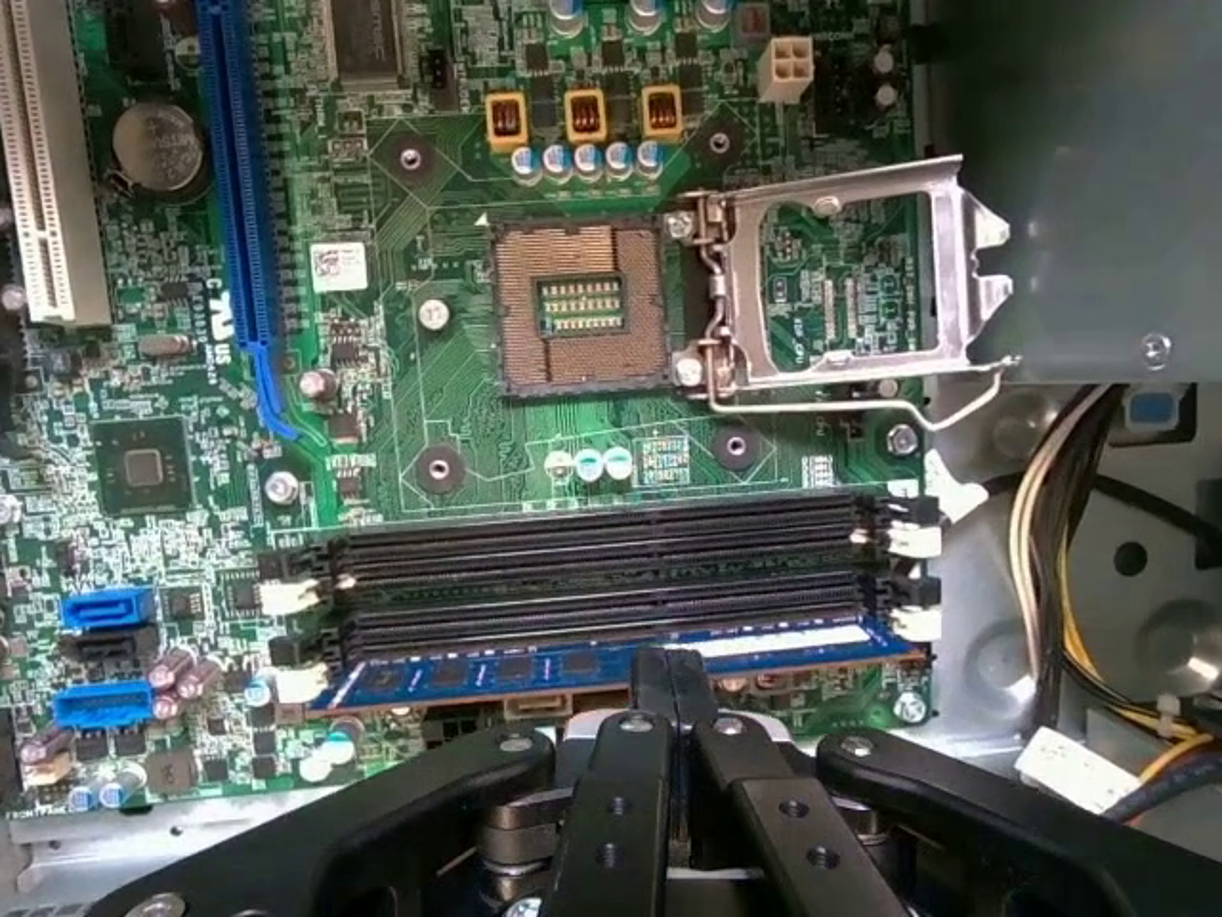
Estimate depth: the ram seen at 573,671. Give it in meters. 0.177 meters
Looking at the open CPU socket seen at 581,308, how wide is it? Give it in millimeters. 40 millimeters
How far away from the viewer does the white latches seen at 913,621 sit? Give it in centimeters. 18.3 centimeters
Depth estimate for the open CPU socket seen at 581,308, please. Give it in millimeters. 186 millimeters
